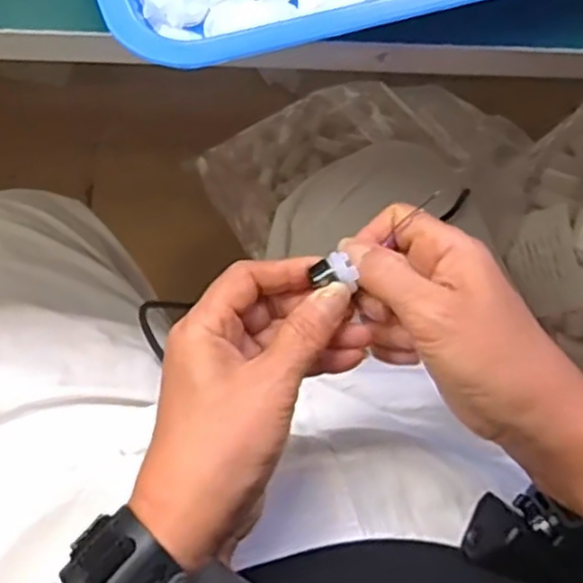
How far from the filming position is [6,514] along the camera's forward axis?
1.286 ft

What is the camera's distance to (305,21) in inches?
12.46

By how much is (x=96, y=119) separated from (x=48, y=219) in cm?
61.9

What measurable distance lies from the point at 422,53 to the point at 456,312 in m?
0.128

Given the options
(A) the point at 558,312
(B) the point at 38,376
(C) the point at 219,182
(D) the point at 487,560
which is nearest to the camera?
(D) the point at 487,560

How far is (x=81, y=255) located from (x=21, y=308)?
7.4 centimetres

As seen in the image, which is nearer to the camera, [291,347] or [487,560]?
[291,347]

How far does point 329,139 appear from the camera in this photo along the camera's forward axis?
95.3 centimetres

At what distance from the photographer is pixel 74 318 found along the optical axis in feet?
1.634

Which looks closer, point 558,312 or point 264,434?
point 264,434

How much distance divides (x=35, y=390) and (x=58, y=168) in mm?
748

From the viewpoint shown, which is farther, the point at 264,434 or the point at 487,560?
the point at 487,560

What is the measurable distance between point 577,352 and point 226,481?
520 mm

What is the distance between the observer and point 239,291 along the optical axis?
32.7cm

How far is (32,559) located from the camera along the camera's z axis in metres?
0.366

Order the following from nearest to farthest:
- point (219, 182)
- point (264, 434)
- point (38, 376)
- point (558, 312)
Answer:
1. point (264, 434)
2. point (38, 376)
3. point (558, 312)
4. point (219, 182)

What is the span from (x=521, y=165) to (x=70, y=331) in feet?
1.564

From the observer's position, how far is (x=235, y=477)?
29.3 cm

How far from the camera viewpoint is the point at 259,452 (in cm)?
29.7

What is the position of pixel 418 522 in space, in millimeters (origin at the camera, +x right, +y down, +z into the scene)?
(61, 112, 380)

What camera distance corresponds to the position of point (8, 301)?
0.494m

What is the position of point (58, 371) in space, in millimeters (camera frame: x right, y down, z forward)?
(-155, 51, 463)

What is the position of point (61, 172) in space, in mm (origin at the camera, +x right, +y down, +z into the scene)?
(-381, -197, 1117)
